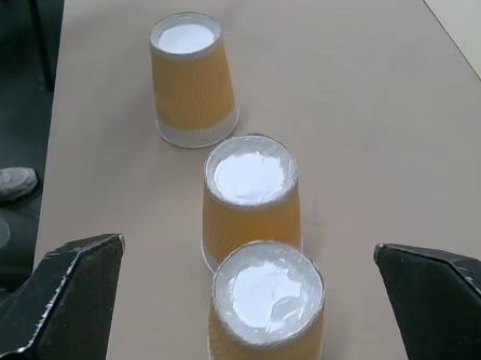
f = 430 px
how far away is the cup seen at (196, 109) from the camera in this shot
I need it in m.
0.326 metres.
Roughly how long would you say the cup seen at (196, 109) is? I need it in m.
0.101 metres.
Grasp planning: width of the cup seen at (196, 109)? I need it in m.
0.060 metres.
